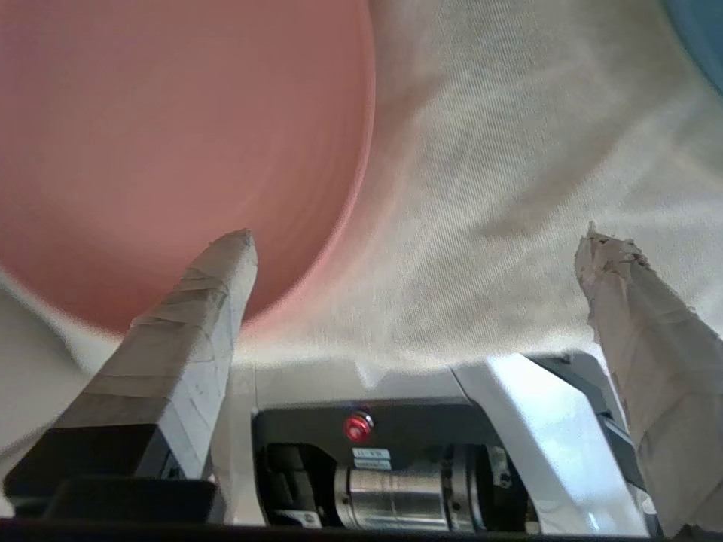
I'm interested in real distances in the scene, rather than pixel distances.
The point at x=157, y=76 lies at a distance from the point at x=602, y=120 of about 15.0 centimetres.
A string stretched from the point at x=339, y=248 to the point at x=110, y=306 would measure 11.0 centimetres.
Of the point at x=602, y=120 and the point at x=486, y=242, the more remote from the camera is the point at x=486, y=242.
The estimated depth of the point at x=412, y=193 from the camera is 15.2 centimetres.
